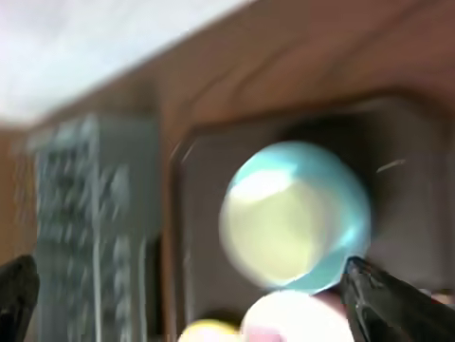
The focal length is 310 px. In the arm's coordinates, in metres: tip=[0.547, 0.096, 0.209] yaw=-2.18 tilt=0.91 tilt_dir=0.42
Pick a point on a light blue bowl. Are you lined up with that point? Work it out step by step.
Light blue bowl: at (312, 164)
Spot straight below the gripper: (389, 214)
Offset right in the image ≈ -0.039 m
Offset up in the image ≈ 0.037 m
Image right, in the arm's axes = (cos(yaw), sin(yaw)) = (cos(-2.18), sin(-2.18)) = (-0.572, -0.820)
Image up, in the arm's axes = (-sin(yaw), cos(yaw)) = (0.820, -0.572)
Move = offset right × image right + offset up × image up = -0.039 × (-0.572, -0.820) + 0.037 × (0.820, -0.572) = (0.053, 0.011) m
Goal = tip + move = (0.547, 0.096) + (0.053, 0.011) = (0.600, 0.107) m
Length of the move = √(0.053² + 0.011²) = 0.054 m
Lined up (within 0.02 m)? 0.054 ≥ 0.02, so no
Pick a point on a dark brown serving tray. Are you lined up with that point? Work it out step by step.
Dark brown serving tray: at (388, 133)
Spot straight below the gripper: (389, 214)
Offset right in the image ≈ -0.001 m
Offset up in the image ≈ 0.061 m
Image right, in the arm's axes = (cos(yaw), sin(yaw)) = (cos(-2.18), sin(-2.18)) = (-0.572, -0.820)
Image up, in the arm's axes = (-sin(yaw), cos(yaw)) = (0.820, -0.572)
Move = offset right × image right + offset up × image up = -0.001 × (-0.572, -0.820) + 0.061 × (0.820, -0.572) = (0.051, -0.034) m
Goal = tip + move = (0.547, 0.096) + (0.051, -0.034) = (0.598, 0.062) m
Length of the move = √(0.051² + (-0.034)²) = 0.061 m
Lined up (within 0.02 m)? 0.061 ≥ 0.02, so no
